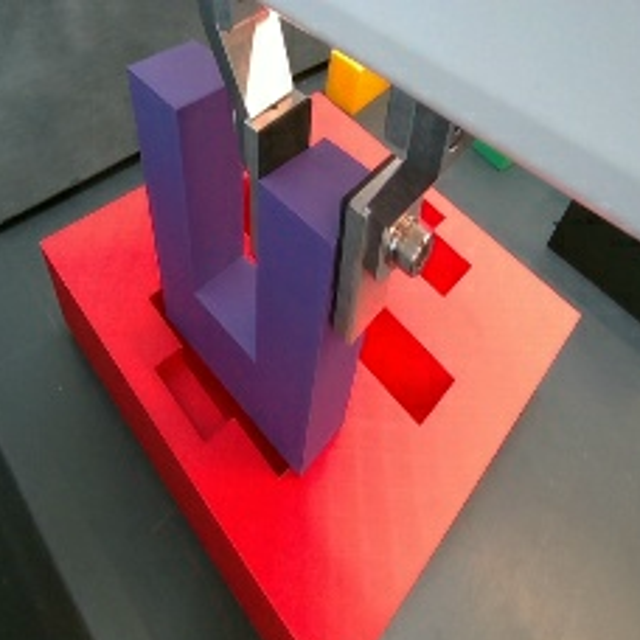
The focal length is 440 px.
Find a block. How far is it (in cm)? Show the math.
Position in the image: (352, 85)
Opposite edges: (329, 72), (372, 99)
Apparent size = √((372 - 329)² + (99 - 72)²) = 51 px
Real size ≈ 5.1 cm
Depth = focal length · real size / apparent size = 440 · 5.1 / 51 = 44.0 cm
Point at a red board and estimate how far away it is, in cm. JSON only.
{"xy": [321, 562], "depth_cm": 18.1}
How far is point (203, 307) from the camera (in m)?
0.20
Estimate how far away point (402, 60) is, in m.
0.07
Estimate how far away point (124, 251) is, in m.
0.25
